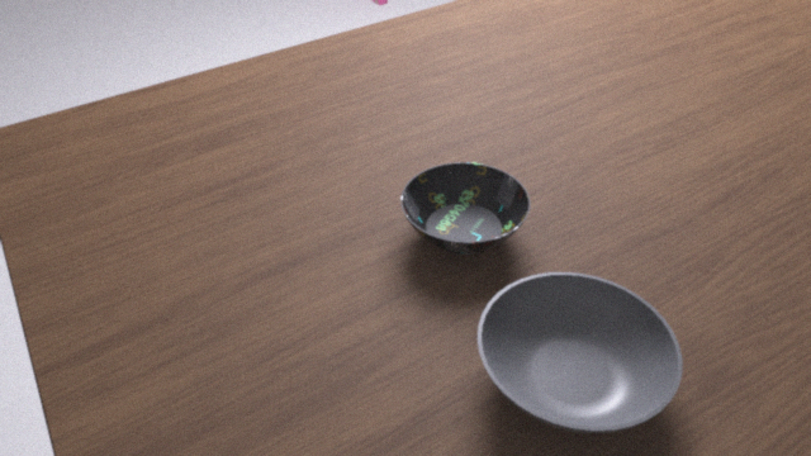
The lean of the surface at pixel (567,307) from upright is 47°.
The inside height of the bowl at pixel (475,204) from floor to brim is 35 mm.
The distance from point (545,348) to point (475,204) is 189 mm.
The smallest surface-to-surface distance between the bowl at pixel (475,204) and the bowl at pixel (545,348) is 51 mm.
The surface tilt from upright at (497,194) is 36°.
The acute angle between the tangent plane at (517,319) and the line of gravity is 47°.
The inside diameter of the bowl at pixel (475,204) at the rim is 119 mm.
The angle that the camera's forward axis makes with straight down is 49°.
